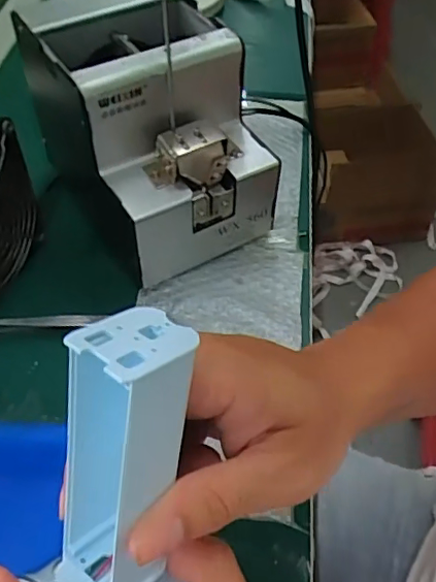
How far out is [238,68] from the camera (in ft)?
1.402

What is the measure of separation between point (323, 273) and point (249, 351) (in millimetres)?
1257

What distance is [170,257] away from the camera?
0.434 metres

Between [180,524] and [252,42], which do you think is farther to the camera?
[252,42]

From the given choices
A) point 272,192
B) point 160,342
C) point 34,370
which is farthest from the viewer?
point 272,192

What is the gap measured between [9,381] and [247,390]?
25.5 centimetres

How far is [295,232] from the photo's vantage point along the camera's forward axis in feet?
1.623

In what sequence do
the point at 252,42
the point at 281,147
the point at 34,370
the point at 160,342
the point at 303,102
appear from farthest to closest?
the point at 252,42 → the point at 303,102 → the point at 281,147 → the point at 34,370 → the point at 160,342

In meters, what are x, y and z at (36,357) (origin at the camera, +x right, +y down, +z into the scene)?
(-0.129, 0.047, 0.411)

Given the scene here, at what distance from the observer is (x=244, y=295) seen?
443 mm

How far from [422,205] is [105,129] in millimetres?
1247

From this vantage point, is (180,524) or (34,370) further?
(34,370)

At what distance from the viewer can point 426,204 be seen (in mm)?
1492

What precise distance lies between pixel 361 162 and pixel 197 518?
1.270 meters

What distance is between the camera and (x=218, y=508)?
0.609ft

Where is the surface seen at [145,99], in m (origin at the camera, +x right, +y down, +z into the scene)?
(-0.049, -0.130, 0.394)

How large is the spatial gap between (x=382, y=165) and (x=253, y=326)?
42.36 inches

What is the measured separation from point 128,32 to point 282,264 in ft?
0.718

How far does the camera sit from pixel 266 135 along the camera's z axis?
570 millimetres

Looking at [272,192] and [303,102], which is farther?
[303,102]

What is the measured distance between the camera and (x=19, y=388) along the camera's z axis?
40.0 cm

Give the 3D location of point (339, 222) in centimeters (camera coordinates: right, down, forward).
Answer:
(30.2, -17.0, 142.8)

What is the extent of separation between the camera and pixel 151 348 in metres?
0.158
